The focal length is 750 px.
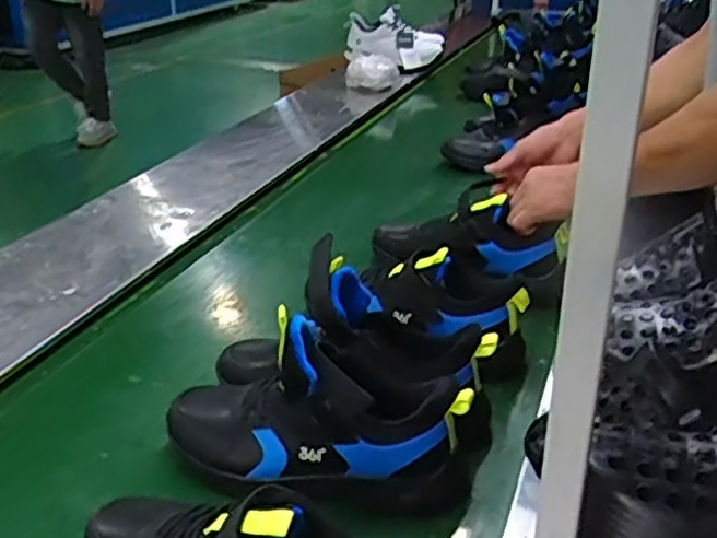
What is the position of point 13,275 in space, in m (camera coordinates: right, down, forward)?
(-0.466, 0.008, 1.020)

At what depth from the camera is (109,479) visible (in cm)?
72.2

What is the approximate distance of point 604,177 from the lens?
0.962 feet

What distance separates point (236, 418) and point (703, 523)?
1.334 feet

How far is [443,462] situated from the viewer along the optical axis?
688mm

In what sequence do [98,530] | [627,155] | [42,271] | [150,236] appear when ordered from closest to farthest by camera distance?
[627,155]
[98,530]
[42,271]
[150,236]

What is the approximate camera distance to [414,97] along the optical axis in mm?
2318

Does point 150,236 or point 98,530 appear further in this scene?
point 150,236

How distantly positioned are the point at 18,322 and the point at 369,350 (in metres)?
0.474

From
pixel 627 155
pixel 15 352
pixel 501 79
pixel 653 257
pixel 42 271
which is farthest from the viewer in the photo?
pixel 501 79

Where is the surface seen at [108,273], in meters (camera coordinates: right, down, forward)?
(-0.341, 0.007, 1.029)

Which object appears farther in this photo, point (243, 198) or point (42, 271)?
point (243, 198)

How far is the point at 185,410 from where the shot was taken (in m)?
0.730

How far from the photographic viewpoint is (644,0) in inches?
10.10

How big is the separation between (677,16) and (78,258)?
1.246 metres

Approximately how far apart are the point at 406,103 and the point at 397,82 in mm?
230

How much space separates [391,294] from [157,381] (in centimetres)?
28.5

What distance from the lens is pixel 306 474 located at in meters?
0.674

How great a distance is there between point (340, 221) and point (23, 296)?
1.796 feet

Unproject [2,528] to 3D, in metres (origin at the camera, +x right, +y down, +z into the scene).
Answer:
(-0.319, 0.233, 0.676)

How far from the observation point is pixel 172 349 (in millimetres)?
898

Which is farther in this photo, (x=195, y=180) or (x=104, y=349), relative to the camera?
(x=195, y=180)

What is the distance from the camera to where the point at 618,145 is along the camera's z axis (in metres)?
0.284
